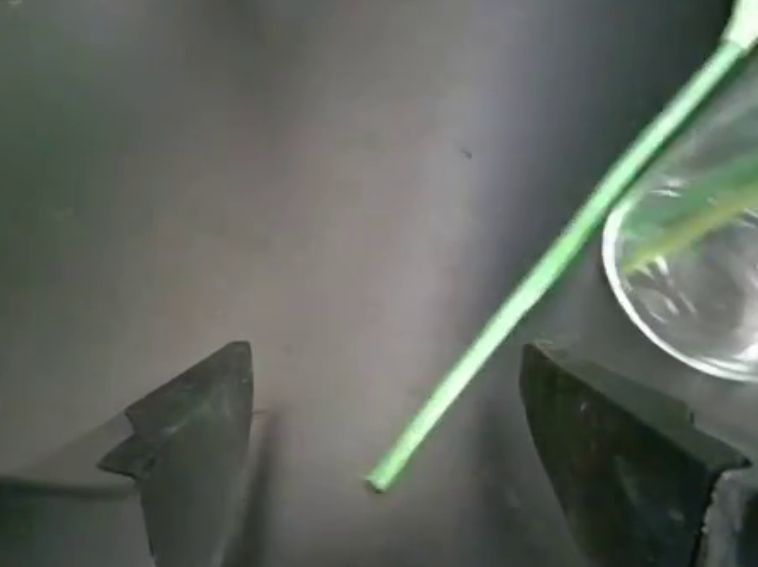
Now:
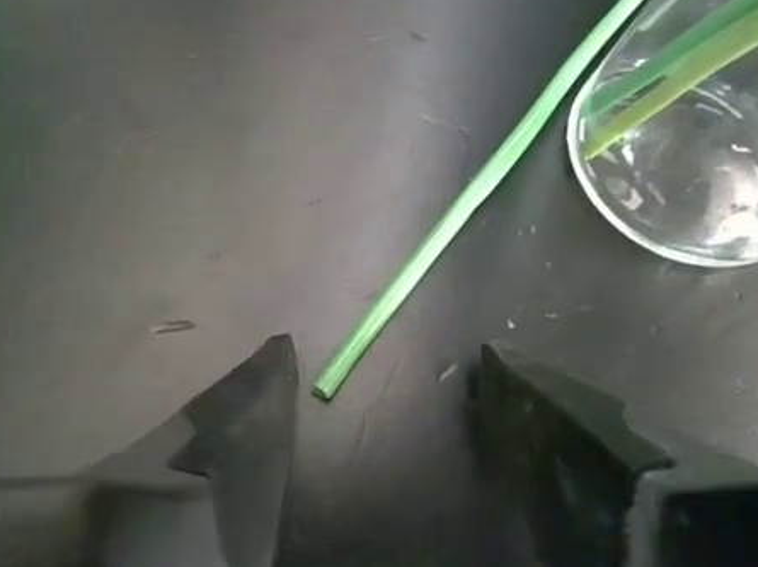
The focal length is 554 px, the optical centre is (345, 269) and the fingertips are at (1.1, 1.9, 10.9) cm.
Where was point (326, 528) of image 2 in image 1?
out of view
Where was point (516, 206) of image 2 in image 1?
[556, 317]
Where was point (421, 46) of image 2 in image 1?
[469, 162]
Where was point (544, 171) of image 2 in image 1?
[581, 284]
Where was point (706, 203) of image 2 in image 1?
[739, 318]
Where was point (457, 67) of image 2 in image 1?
[503, 182]
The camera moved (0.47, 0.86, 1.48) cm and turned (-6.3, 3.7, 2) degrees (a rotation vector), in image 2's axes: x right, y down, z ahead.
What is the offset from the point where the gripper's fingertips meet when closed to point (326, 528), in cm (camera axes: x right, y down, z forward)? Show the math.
Same point in image 1: out of view, so can't triangulate
Estimated depth ≈ 9.7 cm
Right of the camera = (x - centre x) · depth / focal length = (326 - 345) · 9.7 / 554 = -0.3 cm
Down from the camera = (y - centre y) · depth / focal length = (528 - 269) · 9.7 / 554 = 4.5 cm
From the fingertips = (right, down, depth) - fingertips = (-0.3, 4.5, 9.7) - (1.1, 1.9, 10.9) = (-1.4, 2.6, -1.2) cm
Between the fingers? no
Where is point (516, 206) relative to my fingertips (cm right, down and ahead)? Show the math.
Same point in image 1: (556, 317)
Lens distortion: small
With the camera's turn undone = (556, 317) rotated by (6.3, -3.7, -2) degrees = (516, 249)
Shift in y = 249 - 206 = 43 px
Pixels from centre = 249 - 269 = -20 px
Depth = (focal length · move down - pixels from centre · move ahead) / shift = (554 · 0.86 - (-20) · 1.48) / 43 = (476.44 - (-29.6)) / 43 = 506.04 / 43 = 11.8 cm
Right of the camera = (x - centre x) · depth / focal length = (516 - 345) · 11.8 / 554 = 3.6 cm
Down from the camera = (y - centre y) · depth / focal length = (206 - 269) · 11.8 / 554 = -1.3 cm
From the fingertips = (right, down, depth) - fingertips = (3.6, -1.3, 11.8) - (1.1, 1.9, 10.9) = (2.5, -3.2, 0.9) cm
Between the fingers? no
